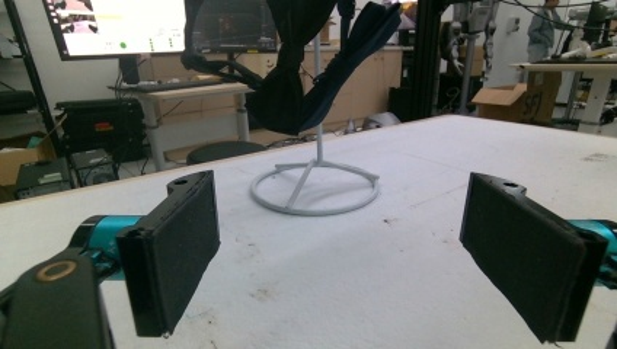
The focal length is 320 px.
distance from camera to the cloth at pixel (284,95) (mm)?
234 mm
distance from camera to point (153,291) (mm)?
65 mm
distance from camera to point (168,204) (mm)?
77 mm
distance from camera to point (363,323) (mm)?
164 mm
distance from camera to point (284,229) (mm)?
255 mm
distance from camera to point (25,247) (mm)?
237 mm
